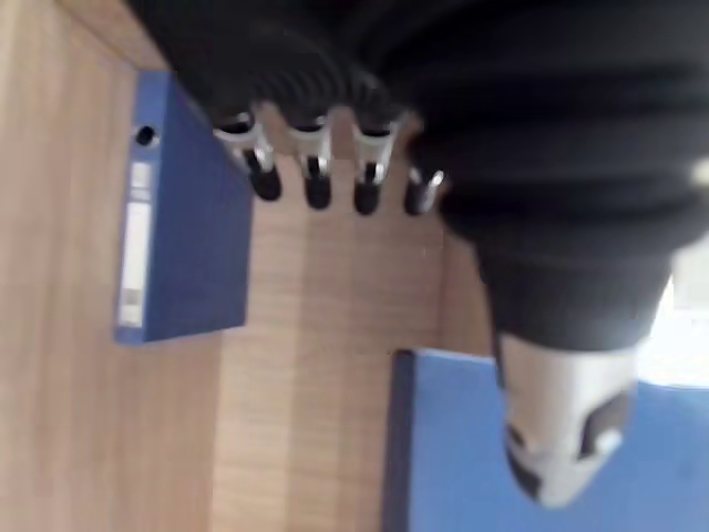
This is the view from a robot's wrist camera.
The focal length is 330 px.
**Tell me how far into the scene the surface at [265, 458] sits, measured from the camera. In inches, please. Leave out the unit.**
21.0

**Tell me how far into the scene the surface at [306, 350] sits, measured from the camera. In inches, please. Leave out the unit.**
20.9

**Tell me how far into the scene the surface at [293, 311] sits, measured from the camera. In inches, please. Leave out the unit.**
21.1

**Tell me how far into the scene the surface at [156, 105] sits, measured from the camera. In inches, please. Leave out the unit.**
13.8

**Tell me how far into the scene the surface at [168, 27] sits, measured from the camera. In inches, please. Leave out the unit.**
3.2

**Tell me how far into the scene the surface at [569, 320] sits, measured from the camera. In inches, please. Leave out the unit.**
2.9

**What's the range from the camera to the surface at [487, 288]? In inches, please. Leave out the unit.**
2.8

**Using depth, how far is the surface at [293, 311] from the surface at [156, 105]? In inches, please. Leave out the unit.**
12.5

